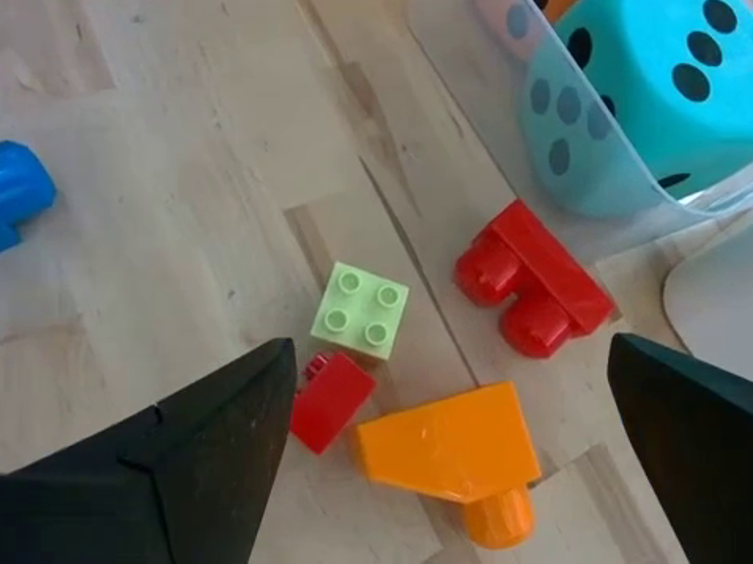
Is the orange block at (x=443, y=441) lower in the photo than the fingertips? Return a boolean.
true
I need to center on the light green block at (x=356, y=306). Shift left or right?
left
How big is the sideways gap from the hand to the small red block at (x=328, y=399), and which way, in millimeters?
left: 42 millimeters
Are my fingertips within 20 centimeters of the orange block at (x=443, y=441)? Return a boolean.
true
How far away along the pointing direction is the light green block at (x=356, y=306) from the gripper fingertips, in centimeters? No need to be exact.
approx. 9 centimeters
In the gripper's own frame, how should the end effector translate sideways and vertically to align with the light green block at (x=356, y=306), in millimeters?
left: 35 millimeters, down: 26 millimeters
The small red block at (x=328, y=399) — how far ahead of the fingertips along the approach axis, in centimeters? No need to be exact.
approx. 6 centimeters
